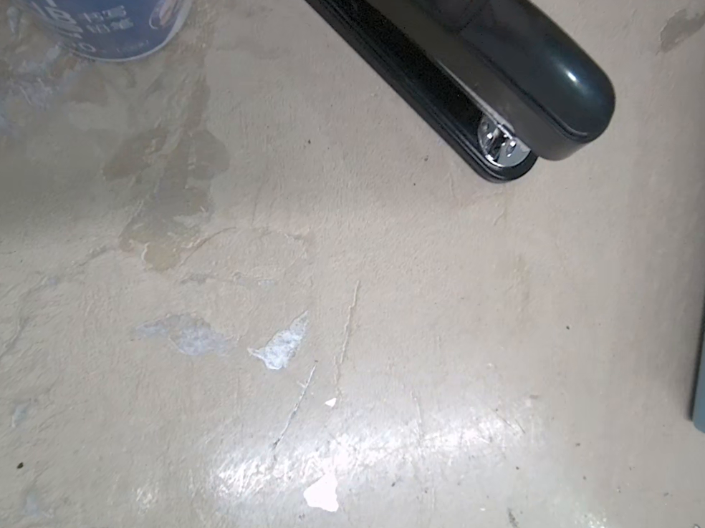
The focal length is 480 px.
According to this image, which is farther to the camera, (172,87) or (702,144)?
(702,144)

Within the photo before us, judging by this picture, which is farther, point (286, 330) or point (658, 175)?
point (658, 175)

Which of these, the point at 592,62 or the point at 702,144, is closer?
the point at 592,62

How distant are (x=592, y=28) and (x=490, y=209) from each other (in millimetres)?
96

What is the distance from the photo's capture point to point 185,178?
200mm

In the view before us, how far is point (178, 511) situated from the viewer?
0.207 meters

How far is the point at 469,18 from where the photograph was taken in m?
0.170

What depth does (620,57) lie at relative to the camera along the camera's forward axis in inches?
9.56

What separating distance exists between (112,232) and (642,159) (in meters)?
0.254

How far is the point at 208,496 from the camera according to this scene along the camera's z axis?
210 millimetres

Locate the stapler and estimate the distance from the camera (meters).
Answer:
(431,21), 0.172 meters

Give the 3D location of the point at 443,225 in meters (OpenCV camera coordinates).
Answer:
(0.042, -0.017, 0.227)

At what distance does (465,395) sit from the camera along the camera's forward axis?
23.5 cm

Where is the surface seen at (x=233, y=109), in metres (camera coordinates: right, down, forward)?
(-0.049, -0.060, 0.203)

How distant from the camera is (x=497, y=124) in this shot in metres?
0.215

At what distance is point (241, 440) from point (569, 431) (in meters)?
0.169

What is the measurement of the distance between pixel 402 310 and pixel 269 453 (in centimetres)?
8.6

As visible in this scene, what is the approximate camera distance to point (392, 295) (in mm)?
223
